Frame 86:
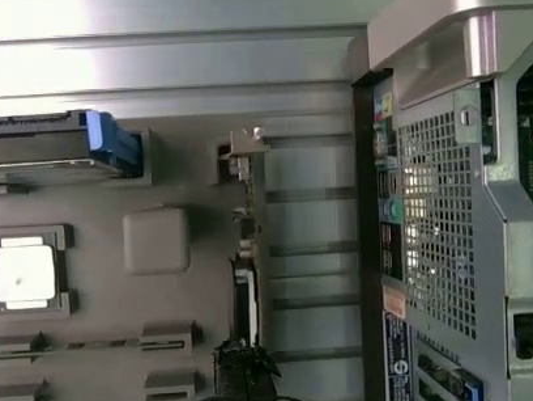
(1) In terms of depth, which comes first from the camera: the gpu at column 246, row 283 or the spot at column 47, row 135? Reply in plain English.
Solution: Between the gpu at column 246, row 283 and the spot at column 47, row 135, the one closer to the camera is the spot at column 47, row 135.
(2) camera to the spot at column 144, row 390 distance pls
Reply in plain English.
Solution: The spot at column 144, row 390 is at a depth of 0.345 meters.
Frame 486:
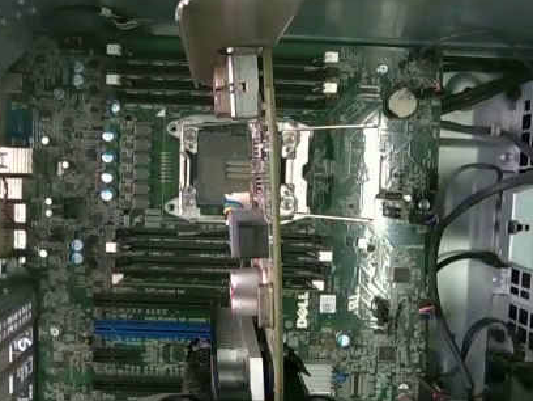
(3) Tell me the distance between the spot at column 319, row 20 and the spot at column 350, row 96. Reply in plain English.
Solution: Taking depth into account, the spot at column 319, row 20 and the spot at column 350, row 96 are 0.067 meters apart.
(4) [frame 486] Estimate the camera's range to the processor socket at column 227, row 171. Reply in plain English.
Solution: The scene depth at the processor socket at column 227, row 171 is 0.362 meters.
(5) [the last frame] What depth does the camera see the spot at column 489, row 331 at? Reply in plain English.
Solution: From where the picture was taken, the spot at column 489, row 331 is about 0.391 meters away.
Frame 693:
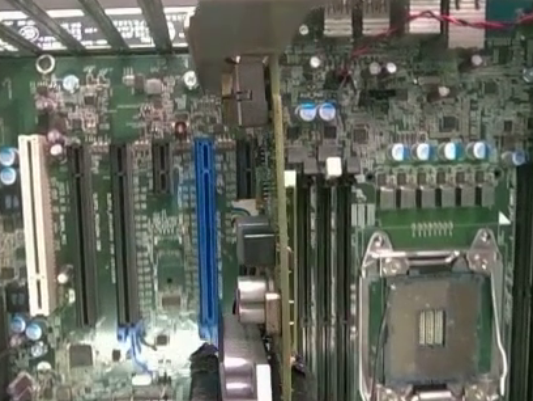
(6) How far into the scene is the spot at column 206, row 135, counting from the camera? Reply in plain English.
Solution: The spot at column 206, row 135 has a depth from the camera of 0.252 meters.
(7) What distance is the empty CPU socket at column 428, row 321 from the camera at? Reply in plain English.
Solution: The depth of the empty CPU socket at column 428, row 321 is 0.274 meters.
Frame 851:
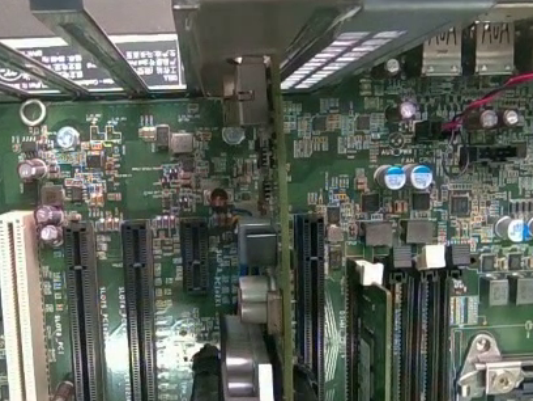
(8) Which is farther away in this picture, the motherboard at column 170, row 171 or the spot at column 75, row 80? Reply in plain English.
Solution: Of the motherboard at column 170, row 171 and the spot at column 75, row 80, the camera is farther from the motherboard at column 170, row 171.
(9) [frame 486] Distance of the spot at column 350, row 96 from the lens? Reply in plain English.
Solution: Judging by eye, the spot at column 350, row 96 is 0.369 meters from the camera.
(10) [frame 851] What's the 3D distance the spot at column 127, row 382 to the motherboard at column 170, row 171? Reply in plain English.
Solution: Measured point to point, the spot at column 127, row 382 and the motherboard at column 170, row 171 are 0.079 meters apart.
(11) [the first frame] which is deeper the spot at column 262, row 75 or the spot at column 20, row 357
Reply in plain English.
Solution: Of the spot at column 262, row 75 and the spot at column 20, row 357, the one farther from the camera is the spot at column 262, row 75.
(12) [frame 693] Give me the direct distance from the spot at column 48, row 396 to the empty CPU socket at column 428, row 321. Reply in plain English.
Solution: The real-world distance between the spot at column 48, row 396 and the empty CPU socket at column 428, row 321 is approximately 0.200 meters.
